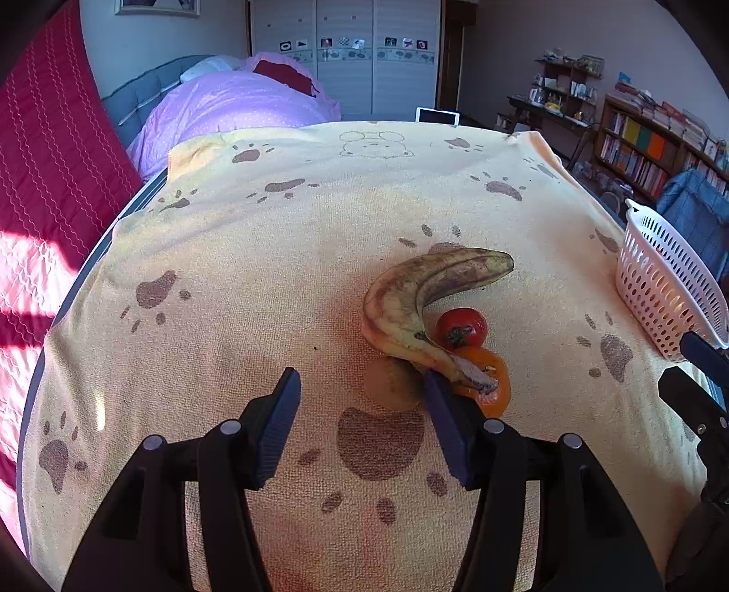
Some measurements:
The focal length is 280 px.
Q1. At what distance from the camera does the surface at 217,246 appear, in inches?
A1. 8.1

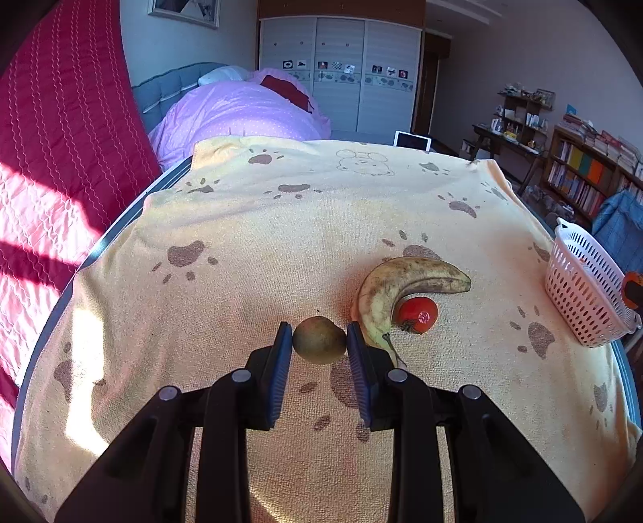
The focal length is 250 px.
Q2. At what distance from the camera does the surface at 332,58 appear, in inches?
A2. 102.6

